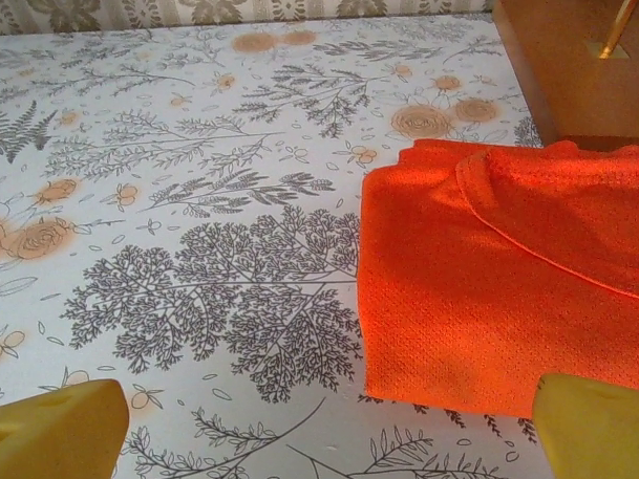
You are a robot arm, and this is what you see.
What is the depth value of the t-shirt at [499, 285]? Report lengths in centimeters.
15.0 centimeters
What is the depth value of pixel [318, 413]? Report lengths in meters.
0.158 meters
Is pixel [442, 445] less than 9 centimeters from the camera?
No
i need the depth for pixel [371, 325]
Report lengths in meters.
0.150 meters
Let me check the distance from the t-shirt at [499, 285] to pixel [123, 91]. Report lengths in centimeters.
30.8 centimeters
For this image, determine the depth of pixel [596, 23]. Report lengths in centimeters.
32.7 centimeters
